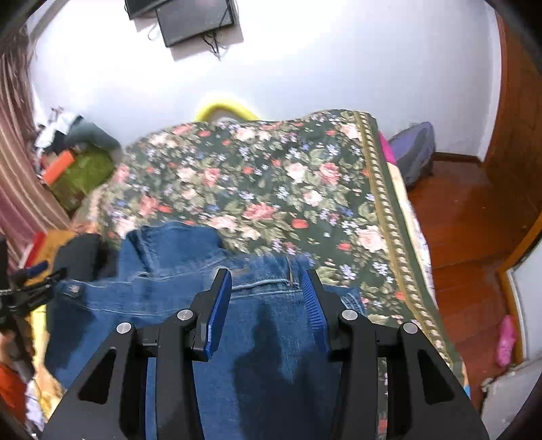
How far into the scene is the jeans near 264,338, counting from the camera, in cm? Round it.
approx. 16 cm
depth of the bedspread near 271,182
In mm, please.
approx. 423 mm
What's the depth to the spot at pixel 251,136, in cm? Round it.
approx. 47 cm
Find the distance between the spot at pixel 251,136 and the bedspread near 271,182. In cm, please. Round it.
approx. 14 cm
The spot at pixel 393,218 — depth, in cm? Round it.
approx. 35 cm
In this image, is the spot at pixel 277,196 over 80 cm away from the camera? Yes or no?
no
